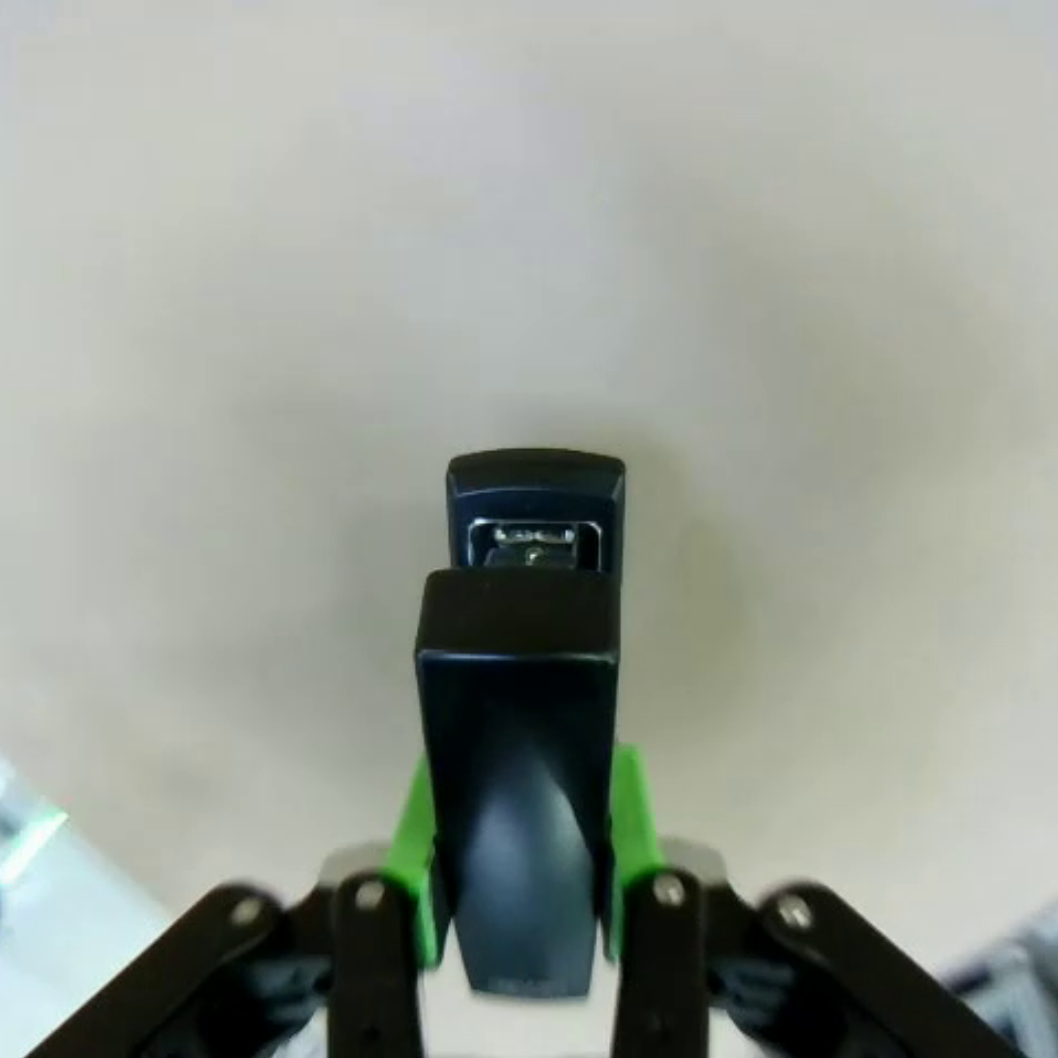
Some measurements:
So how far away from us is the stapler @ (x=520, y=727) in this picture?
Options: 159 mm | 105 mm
105 mm
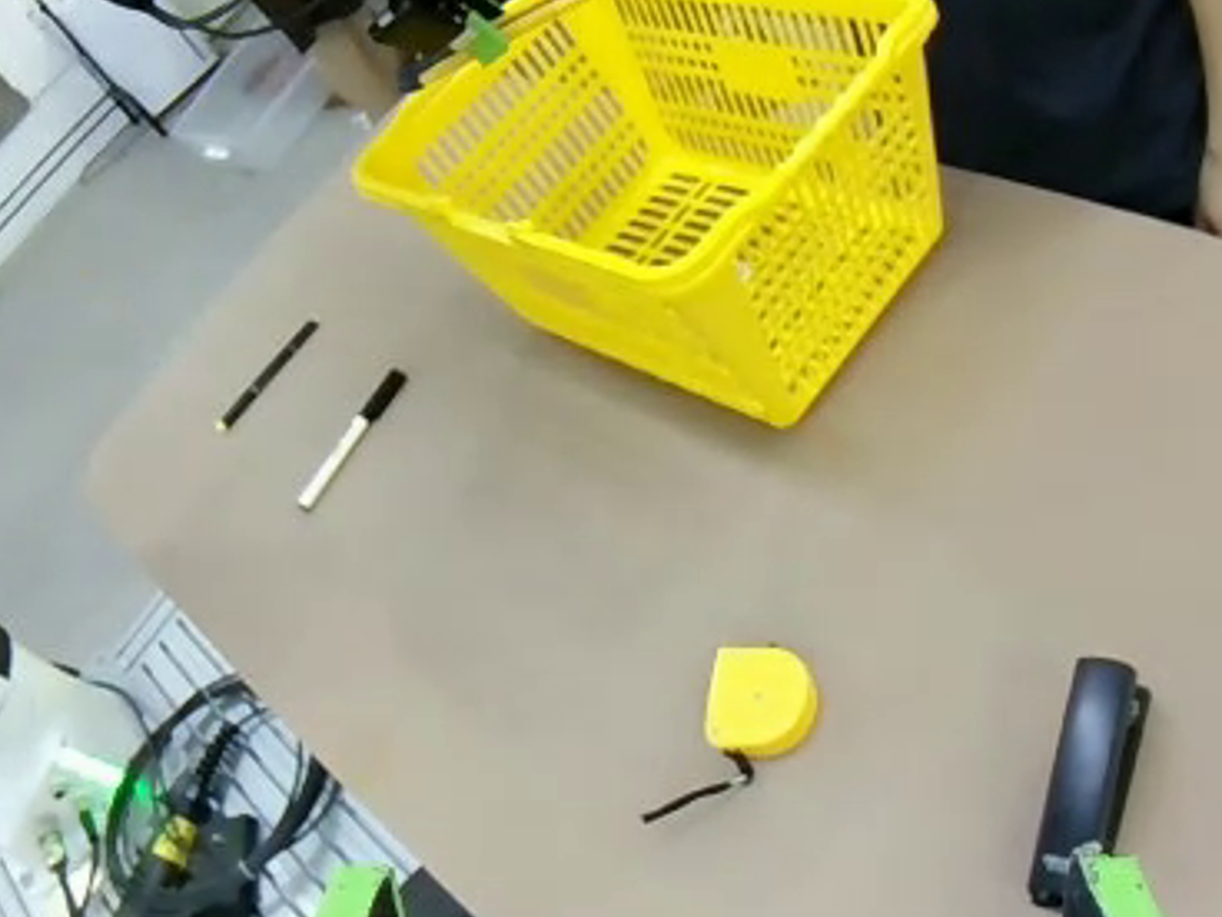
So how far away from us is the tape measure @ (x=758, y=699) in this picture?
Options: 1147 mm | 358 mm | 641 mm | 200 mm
641 mm
